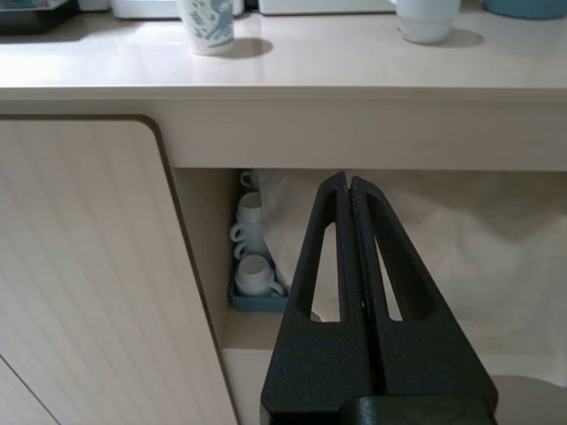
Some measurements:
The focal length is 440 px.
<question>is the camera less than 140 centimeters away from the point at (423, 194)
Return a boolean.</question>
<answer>true</answer>
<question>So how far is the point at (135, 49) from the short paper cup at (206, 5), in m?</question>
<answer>Best guess: 0.125 meters.</answer>
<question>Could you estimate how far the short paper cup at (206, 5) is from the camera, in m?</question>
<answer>Maybe 0.486 meters.</answer>
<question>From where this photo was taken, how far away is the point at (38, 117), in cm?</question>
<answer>Its depth is about 50.4 centimeters.</answer>
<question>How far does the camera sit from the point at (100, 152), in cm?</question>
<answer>Its depth is about 51.7 centimeters.</answer>
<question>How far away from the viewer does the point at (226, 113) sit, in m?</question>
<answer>That's 0.483 meters.</answer>
